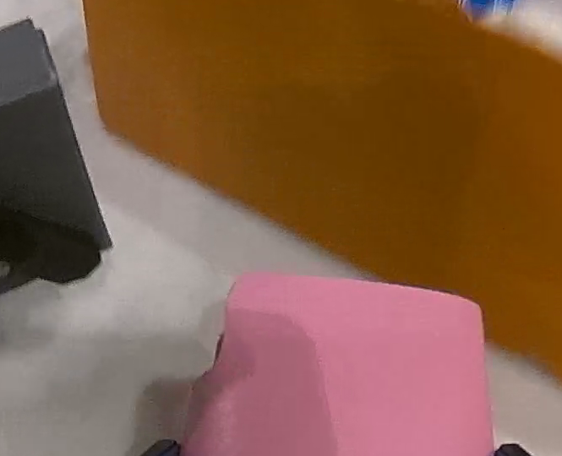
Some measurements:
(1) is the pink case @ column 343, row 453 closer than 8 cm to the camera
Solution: no
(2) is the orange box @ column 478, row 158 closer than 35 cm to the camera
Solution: yes
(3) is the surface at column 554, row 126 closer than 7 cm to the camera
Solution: no
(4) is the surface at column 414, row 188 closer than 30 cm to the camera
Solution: yes
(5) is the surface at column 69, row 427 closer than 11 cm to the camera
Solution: no
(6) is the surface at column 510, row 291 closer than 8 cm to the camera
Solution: no
